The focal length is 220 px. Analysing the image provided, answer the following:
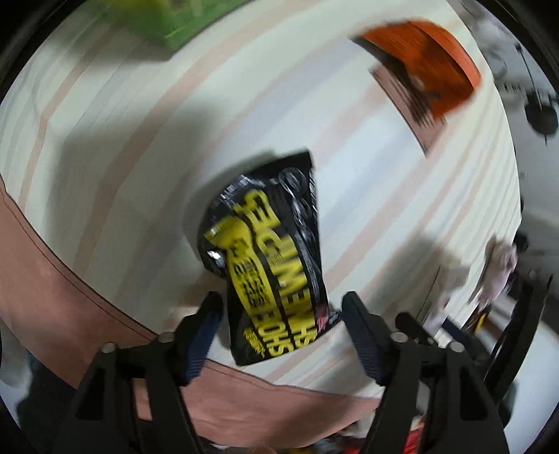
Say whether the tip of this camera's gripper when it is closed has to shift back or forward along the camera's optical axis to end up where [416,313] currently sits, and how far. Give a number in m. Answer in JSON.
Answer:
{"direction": "forward", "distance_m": 0.044}

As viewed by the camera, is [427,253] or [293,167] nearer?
[293,167]

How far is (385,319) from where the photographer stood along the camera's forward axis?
0.525 feet

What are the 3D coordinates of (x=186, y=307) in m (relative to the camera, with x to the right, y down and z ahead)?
(-0.053, 0.040, 0.108)

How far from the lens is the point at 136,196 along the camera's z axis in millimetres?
82

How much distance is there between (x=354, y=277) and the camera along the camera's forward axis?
0.13 m

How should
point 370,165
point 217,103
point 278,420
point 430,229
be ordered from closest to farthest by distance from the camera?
1. point 217,103
2. point 370,165
3. point 430,229
4. point 278,420

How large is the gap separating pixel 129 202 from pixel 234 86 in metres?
0.07

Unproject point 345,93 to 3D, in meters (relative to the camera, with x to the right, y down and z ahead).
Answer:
(0.034, -0.076, 0.090)

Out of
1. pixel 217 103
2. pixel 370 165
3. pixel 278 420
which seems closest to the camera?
pixel 217 103

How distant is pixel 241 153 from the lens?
9.0 centimetres

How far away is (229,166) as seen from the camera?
0.09 meters

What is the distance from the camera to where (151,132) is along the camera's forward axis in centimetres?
7.5

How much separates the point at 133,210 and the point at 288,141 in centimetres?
8.1

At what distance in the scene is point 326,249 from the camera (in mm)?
119

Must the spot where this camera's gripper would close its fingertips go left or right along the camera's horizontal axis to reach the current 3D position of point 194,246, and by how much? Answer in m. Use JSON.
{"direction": "left", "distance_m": 0.042}

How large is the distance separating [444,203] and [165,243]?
0.20 m

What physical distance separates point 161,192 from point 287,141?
6.3 cm

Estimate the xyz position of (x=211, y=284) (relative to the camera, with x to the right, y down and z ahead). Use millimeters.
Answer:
(-37, 25, 108)

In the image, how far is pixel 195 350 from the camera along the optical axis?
74mm

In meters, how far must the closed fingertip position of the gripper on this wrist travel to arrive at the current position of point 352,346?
0.09

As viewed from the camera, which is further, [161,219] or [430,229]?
[430,229]

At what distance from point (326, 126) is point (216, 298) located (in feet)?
0.34

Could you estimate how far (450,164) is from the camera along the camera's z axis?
0.406 feet

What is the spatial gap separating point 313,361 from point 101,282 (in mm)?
164

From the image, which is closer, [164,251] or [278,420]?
[164,251]

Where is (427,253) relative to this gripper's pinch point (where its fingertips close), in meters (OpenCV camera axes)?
(0.122, -0.022, 0.016)
